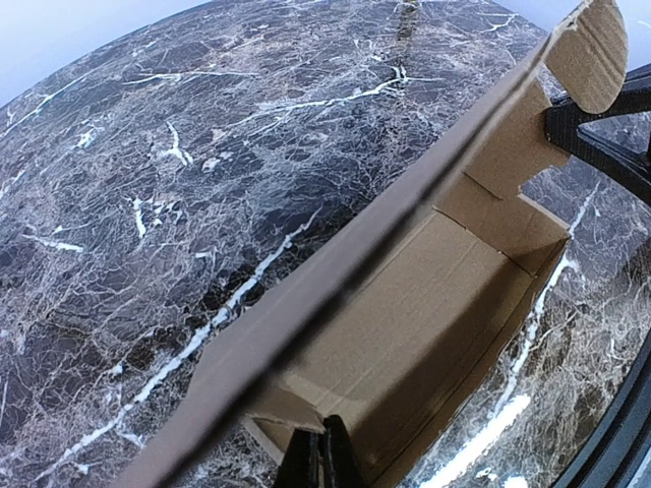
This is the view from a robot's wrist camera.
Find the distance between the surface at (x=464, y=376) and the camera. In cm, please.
17.8
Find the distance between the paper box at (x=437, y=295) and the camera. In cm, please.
19.9
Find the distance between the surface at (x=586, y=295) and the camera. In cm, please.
20.4
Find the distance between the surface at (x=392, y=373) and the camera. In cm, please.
17.9
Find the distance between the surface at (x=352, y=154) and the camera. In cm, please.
26.9
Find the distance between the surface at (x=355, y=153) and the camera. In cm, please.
26.9
